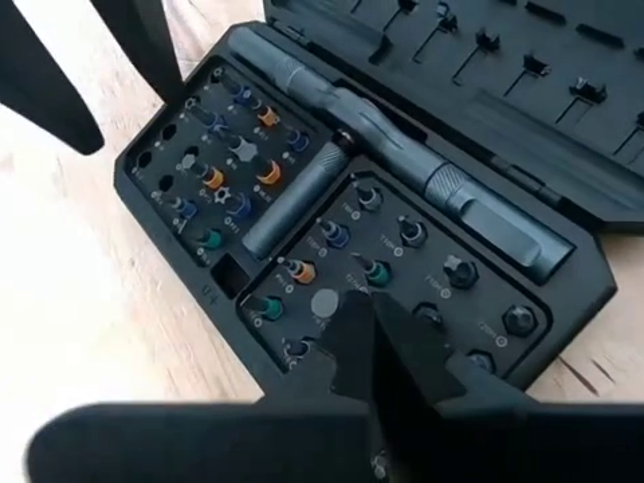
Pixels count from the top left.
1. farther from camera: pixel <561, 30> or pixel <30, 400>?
pixel <30, 400>
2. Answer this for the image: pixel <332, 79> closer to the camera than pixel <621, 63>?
no
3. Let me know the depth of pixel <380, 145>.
roughly 12.8 cm
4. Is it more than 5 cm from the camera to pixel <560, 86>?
yes
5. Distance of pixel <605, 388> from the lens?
roughly 10.6 cm
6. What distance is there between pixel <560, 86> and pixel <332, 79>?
roughly 6.9 cm
